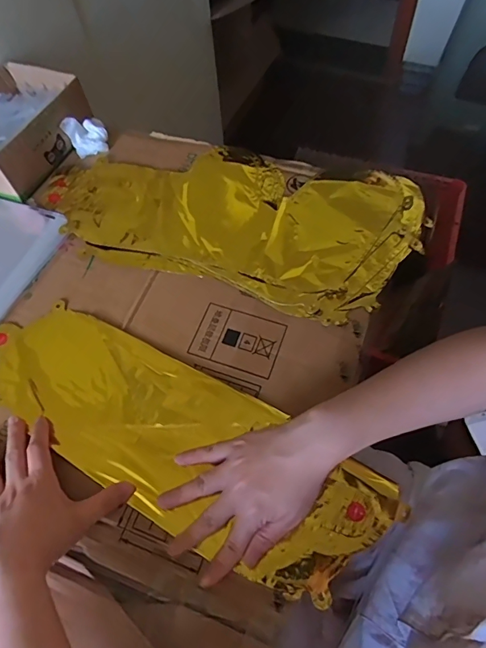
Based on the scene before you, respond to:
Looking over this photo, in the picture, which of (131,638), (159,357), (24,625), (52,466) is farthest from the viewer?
(159,357)

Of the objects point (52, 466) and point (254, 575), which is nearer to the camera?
point (254, 575)

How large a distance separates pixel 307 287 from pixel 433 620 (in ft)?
1.069

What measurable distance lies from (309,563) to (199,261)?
0.329m

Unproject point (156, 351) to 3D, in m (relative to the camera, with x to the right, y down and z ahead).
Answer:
(-0.092, 0.029, 0.463)

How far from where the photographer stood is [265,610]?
1.155 feet

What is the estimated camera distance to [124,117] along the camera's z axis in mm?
1419

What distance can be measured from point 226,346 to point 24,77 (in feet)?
1.706

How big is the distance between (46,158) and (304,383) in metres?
0.461

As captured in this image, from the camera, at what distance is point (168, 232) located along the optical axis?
0.536 metres

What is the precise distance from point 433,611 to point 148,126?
1.463 metres

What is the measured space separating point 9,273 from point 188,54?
0.924 meters

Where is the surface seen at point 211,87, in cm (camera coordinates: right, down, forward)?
(-9.7, -72.4, 134.3)

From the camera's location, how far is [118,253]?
1.741 ft

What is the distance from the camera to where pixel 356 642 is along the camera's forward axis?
44.9 centimetres

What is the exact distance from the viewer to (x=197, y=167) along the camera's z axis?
1.961 ft

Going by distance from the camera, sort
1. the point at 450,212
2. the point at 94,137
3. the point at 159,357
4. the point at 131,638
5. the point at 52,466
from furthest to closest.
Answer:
the point at 450,212, the point at 94,137, the point at 159,357, the point at 52,466, the point at 131,638

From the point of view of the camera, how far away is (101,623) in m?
0.346

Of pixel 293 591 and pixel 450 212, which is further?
pixel 450 212

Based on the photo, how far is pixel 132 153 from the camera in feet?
2.034

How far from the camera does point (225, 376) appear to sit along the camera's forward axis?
44.6 cm

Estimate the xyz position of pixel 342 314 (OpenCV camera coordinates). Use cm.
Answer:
(10.9, -1.1, 47.8)

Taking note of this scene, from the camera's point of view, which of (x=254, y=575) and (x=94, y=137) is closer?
(x=254, y=575)
